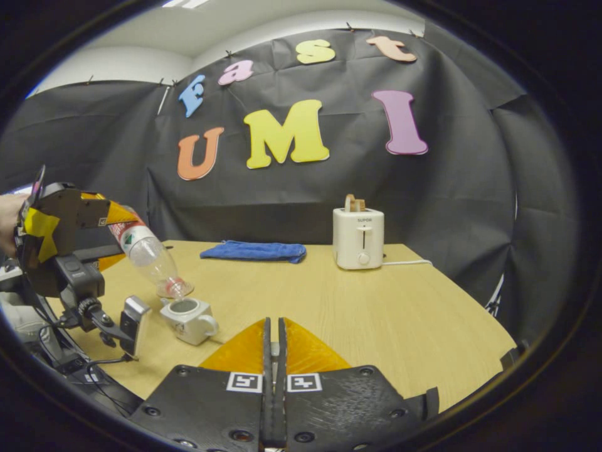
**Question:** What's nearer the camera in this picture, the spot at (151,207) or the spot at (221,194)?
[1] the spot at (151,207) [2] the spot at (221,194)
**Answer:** 2

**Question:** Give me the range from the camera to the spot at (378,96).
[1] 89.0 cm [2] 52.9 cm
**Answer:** 2

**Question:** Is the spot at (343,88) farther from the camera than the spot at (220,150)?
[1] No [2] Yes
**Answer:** 1

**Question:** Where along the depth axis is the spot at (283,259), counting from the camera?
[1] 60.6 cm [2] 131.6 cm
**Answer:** 1

